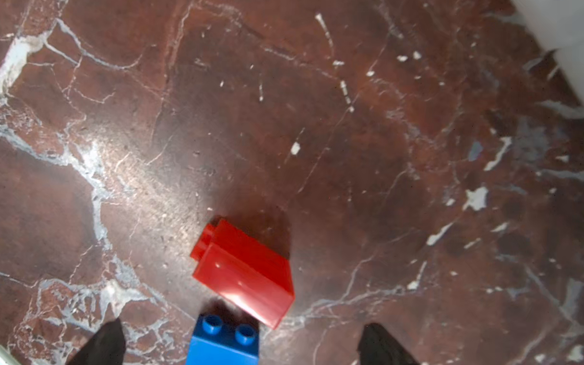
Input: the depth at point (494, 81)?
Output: Approximately 0.153 m.
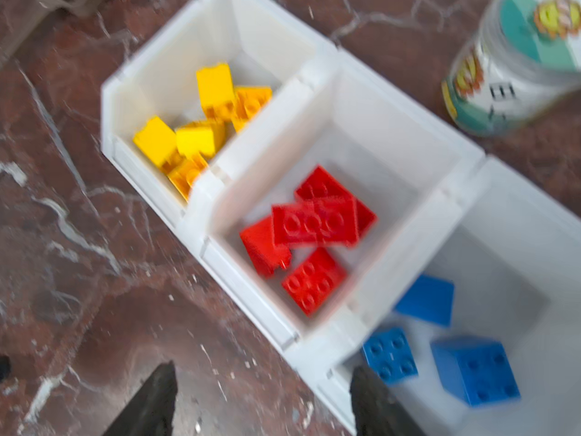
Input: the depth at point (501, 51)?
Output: Approximately 0.223 m.
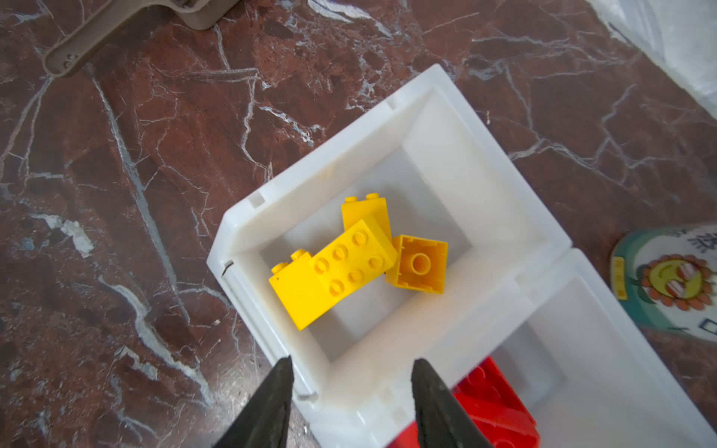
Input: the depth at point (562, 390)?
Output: Approximately 0.195 m.
